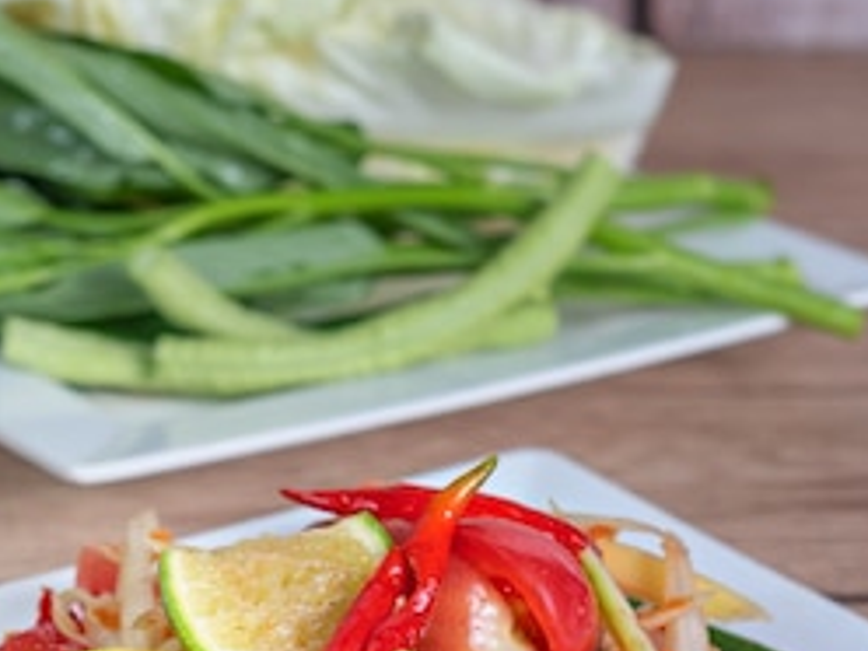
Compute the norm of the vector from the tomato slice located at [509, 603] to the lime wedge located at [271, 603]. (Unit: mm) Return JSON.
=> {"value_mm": 37}
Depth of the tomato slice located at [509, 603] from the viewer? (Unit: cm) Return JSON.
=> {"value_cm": 71.2}
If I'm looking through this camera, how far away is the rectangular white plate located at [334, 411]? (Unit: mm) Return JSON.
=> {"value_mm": 946}
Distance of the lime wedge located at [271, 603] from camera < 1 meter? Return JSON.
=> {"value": true}
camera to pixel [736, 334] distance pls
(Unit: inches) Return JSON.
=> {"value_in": 39.8}
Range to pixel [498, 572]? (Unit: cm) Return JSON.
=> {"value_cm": 71.2}
